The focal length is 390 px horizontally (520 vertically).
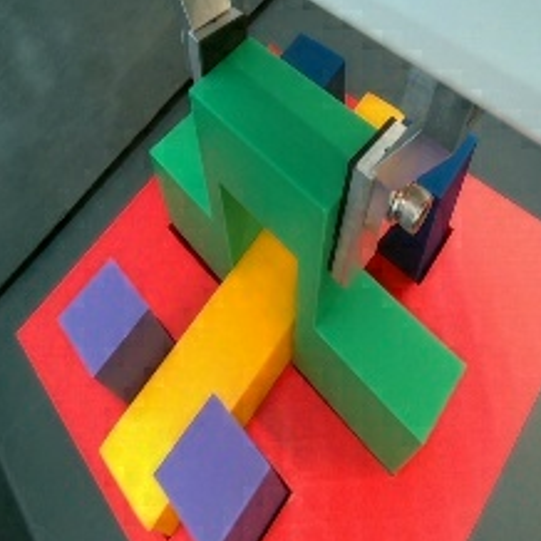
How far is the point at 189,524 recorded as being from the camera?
0.412ft

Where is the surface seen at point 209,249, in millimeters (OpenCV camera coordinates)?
(-34, -9, 218)

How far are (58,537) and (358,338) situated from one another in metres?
0.208

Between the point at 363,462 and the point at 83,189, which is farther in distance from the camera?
the point at 83,189

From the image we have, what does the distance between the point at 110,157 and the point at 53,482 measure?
201mm

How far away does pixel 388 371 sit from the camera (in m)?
0.157

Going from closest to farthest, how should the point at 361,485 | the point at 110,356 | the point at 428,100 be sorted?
the point at 428,100 → the point at 110,356 → the point at 361,485

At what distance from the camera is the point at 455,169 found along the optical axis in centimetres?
16.4

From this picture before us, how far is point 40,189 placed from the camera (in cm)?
31.3

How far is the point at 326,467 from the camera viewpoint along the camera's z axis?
0.179 meters

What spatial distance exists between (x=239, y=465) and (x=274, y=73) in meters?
0.106

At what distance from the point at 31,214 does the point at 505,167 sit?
1.218ft

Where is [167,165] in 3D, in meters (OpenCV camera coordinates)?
(-0.055, -0.042, 0.207)

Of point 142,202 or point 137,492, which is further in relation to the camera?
point 142,202

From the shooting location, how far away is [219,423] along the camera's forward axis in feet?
0.450

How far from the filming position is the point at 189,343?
18.0 centimetres

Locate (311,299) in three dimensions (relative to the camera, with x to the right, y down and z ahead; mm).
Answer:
(16, 8, 154)

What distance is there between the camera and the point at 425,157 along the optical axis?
0.102m

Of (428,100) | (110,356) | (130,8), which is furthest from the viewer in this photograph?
(130,8)

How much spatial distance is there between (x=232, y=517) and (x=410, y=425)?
0.234 feet

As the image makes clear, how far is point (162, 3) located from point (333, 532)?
346 millimetres

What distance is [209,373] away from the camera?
0.174m

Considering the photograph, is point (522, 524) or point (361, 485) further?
point (522, 524)
